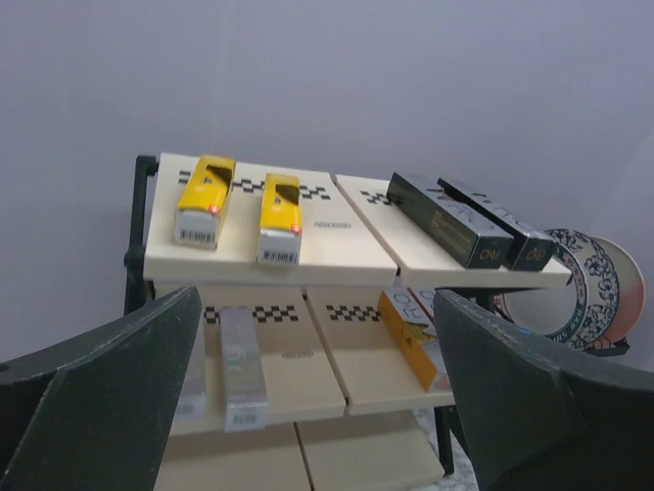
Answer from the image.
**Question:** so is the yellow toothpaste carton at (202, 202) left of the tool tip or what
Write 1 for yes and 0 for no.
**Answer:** 1

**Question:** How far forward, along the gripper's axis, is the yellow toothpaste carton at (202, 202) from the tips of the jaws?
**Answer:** roughly 15.8 centimeters

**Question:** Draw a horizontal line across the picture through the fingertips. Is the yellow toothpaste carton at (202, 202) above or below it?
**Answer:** above

